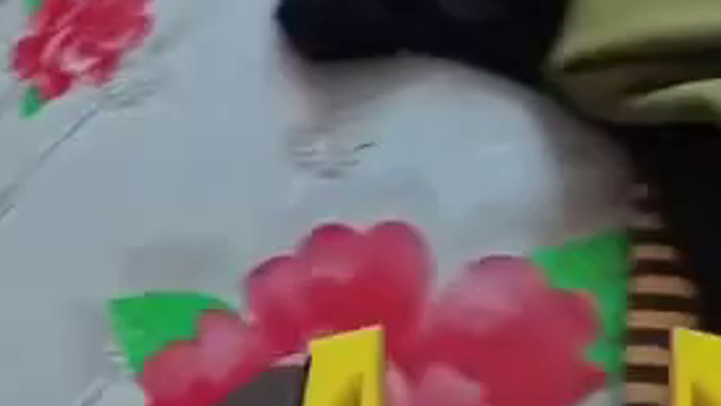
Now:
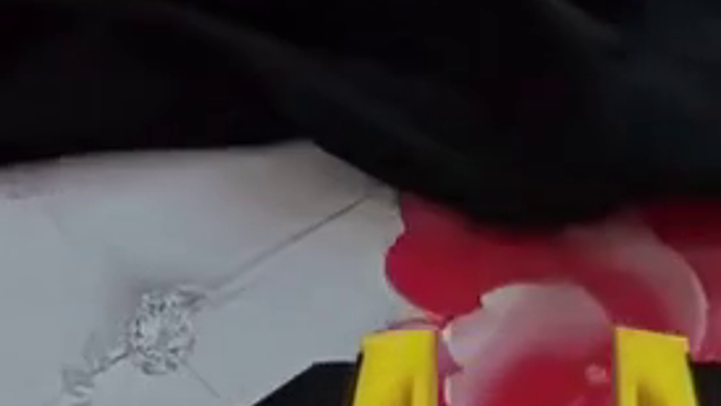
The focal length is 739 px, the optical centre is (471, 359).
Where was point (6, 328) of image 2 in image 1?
out of view
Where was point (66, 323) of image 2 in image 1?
out of view
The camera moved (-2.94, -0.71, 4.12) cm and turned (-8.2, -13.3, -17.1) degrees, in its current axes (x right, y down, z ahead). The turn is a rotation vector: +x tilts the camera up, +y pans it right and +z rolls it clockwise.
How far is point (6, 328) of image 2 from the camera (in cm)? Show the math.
Match in image 1: out of view, so can't triangulate
Estimated depth ≈ 27.2 cm
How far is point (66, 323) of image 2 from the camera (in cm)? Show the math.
Match in image 1: out of view, so can't triangulate
Estimated depth ≈ 26.5 cm
